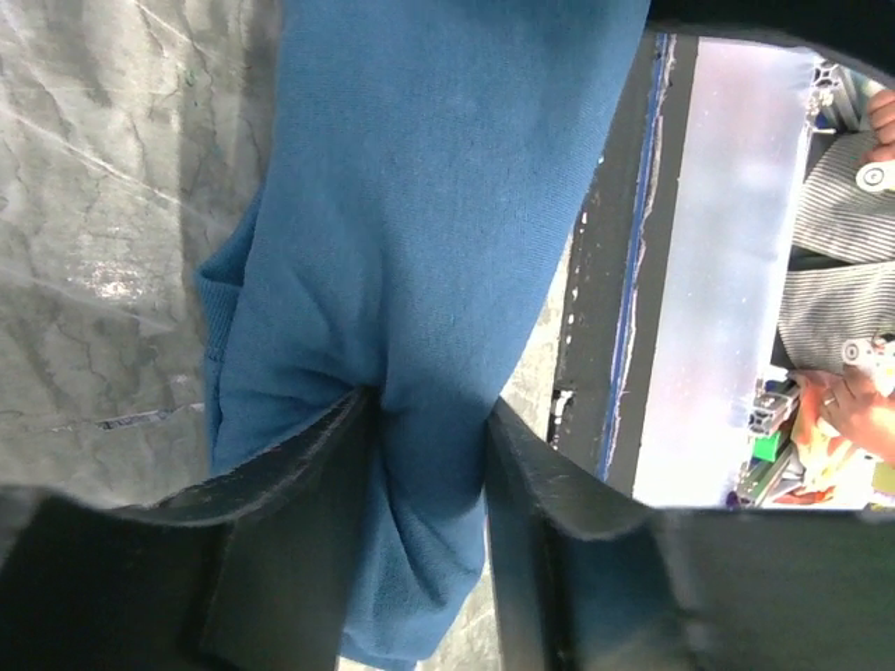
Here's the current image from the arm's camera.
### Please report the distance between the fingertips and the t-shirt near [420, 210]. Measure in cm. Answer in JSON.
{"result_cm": 5}

